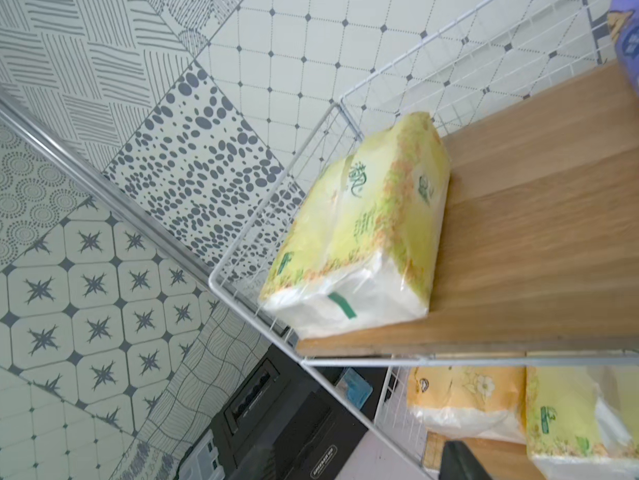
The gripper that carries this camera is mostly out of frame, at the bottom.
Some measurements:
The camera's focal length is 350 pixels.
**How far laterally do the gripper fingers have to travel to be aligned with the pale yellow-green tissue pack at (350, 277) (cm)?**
Left by 0.3 centimeters.

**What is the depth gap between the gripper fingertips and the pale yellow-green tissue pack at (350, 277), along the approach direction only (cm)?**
7.8 centimeters.

